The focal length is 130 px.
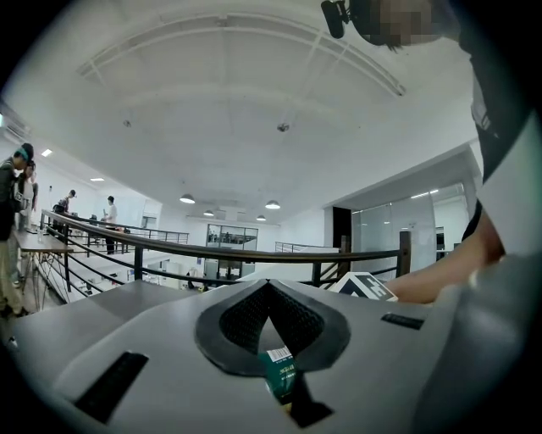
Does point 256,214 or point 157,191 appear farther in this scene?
point 256,214

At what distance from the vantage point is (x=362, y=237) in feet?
13.350

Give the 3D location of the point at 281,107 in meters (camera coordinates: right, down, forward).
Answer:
(0.269, -2.205, 2.074)

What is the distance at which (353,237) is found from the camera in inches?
164.46

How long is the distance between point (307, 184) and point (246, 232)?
4.537 meters

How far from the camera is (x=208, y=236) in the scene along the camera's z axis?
22.411 ft

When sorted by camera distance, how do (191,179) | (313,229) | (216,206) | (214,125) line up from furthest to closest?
(216,206) > (191,179) > (313,229) > (214,125)

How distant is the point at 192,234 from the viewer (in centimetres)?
649.8

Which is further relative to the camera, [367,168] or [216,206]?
[216,206]

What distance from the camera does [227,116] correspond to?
2.404m

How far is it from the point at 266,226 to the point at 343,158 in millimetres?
5672

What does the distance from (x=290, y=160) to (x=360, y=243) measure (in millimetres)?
3904

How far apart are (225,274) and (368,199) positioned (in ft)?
29.247

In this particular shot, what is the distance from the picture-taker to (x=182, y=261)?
6.700 meters

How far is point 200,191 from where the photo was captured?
6.167 m

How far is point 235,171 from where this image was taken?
4850 millimetres

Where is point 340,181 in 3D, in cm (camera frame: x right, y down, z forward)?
(175.9, -88.6, 283.4)
